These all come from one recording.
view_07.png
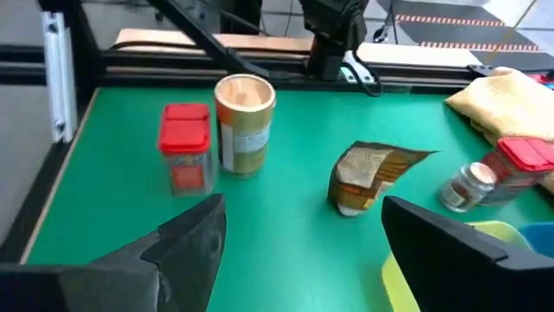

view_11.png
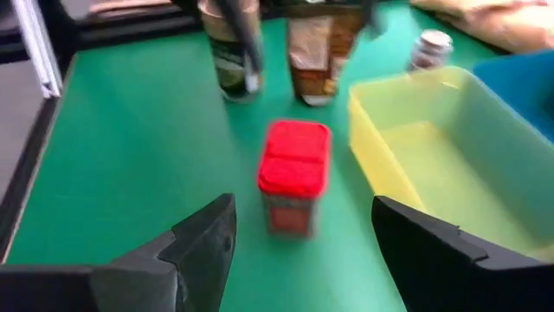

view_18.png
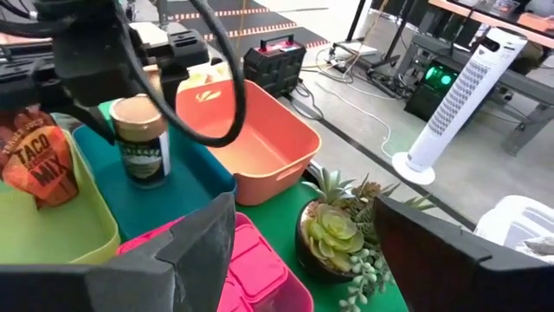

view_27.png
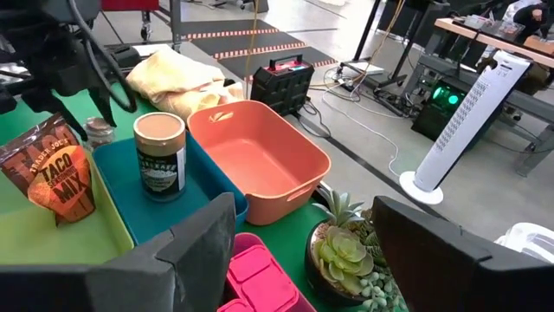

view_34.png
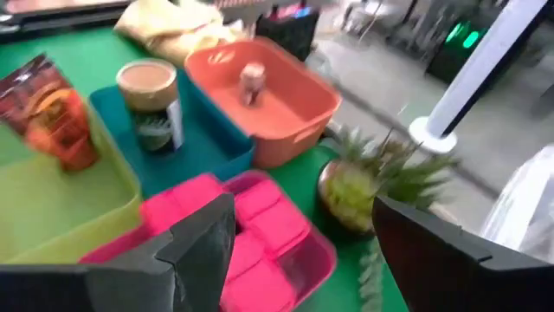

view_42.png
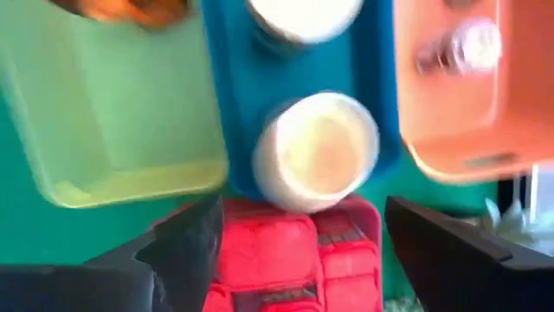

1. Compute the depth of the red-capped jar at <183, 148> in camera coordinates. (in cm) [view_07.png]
~27.2 cm
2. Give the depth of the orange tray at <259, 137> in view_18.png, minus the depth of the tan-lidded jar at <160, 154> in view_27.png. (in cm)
16.7 cm
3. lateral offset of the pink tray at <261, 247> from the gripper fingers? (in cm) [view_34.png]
2.7 cm to the left
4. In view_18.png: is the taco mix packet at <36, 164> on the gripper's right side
no
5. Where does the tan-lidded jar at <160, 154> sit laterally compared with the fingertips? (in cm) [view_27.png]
15.2 cm to the left
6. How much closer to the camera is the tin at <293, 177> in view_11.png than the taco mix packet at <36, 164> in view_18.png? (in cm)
12.1 cm
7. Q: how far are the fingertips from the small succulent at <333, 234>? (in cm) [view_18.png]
~20.0 cm
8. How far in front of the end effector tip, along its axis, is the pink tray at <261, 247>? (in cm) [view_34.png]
~8.7 cm
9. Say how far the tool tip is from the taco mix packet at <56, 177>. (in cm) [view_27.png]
~32.7 cm
